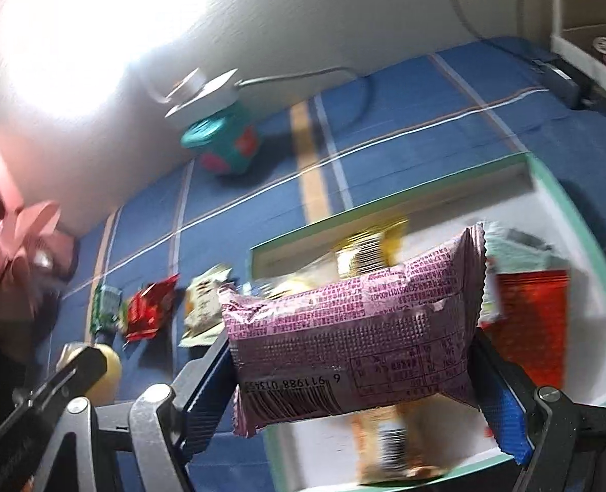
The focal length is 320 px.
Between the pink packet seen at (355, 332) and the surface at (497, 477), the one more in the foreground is the pink packet seen at (355, 332).
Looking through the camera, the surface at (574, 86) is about 23.2 cm away.
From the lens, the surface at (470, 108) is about 32.0 cm away.
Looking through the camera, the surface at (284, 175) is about 38.8 cm away.
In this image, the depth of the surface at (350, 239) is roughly 28.2 cm.
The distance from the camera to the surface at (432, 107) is 34.5 cm.
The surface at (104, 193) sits 53.7 cm from the camera.
